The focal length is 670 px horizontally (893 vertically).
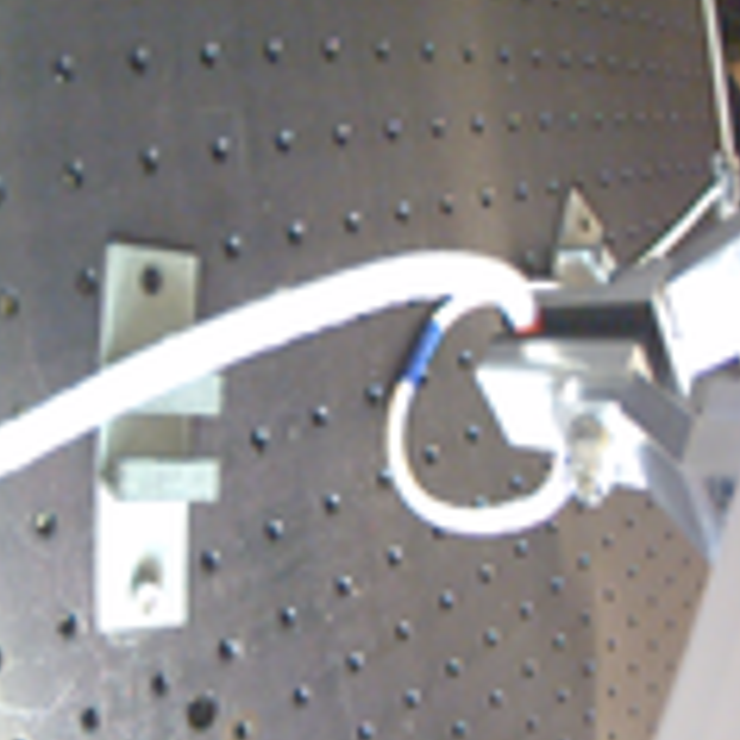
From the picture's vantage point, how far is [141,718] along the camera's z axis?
0.642 ft

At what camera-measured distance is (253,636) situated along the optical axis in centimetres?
22.1

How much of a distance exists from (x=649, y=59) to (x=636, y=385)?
34.0cm

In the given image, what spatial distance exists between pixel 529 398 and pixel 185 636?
133mm

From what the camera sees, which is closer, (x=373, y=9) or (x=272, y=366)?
(x=272, y=366)

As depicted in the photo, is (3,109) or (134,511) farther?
(134,511)

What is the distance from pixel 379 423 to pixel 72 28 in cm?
15.2

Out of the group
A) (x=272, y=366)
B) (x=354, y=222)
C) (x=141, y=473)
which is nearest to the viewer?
(x=141, y=473)

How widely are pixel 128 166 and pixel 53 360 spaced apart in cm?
5.0

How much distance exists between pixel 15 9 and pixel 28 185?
4.1 cm

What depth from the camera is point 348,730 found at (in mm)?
246

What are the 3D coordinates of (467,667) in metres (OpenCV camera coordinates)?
(0.043, 0.100, 0.286)

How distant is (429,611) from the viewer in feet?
0.890

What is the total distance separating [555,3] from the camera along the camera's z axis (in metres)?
0.327

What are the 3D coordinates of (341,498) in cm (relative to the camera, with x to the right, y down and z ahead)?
(-1.0, 3.5, 24.3)

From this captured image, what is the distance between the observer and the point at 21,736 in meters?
0.172

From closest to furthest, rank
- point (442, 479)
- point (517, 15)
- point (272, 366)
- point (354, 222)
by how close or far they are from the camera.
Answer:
point (272, 366) → point (354, 222) → point (442, 479) → point (517, 15)

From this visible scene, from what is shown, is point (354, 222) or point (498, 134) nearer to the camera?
point (354, 222)

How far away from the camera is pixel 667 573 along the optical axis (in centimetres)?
40.0

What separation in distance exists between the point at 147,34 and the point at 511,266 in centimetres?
17.7

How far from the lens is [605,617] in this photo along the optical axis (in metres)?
0.354

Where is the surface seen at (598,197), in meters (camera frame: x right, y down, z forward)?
(0.124, -0.070, 0.345)

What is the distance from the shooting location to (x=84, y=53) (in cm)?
18.4
